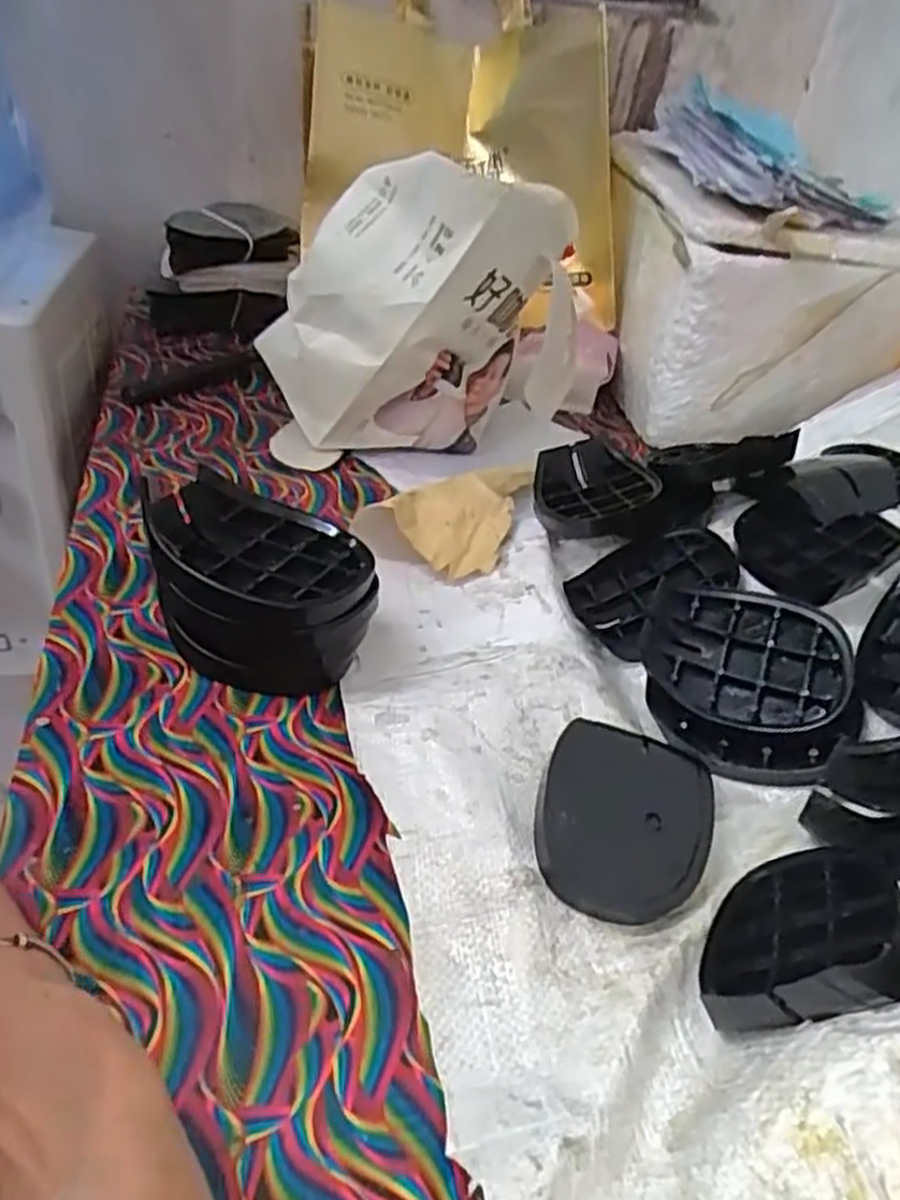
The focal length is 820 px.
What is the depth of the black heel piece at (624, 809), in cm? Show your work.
Endpoints: (621, 728), (621, 925)
Real span ≈ 10.0 cm
Span in pixels = 925 - 728 = 197 px
Distance from the camera = focal length * real span / span in pixels = 820 * 10.0 / 197 = 41.6 cm
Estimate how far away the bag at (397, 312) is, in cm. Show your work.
Endpoints: (253, 342), (576, 342)
Real span ≈ 26.5 cm
Span in pixels = 576 - 253 = 323 px
Distance from the camera = focal length * real span / span in pixels = 820 * 26.5 / 323 = 67.3 cm
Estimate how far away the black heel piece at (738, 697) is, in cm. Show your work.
Endpoints: (646, 703), (862, 703)
Real span ≈ 12.6 cm
Span in pixels = 862 - 646 = 216 px
Distance from the camera = focal length * real span / span in pixels = 820 * 12.6 / 216 = 47.8 cm
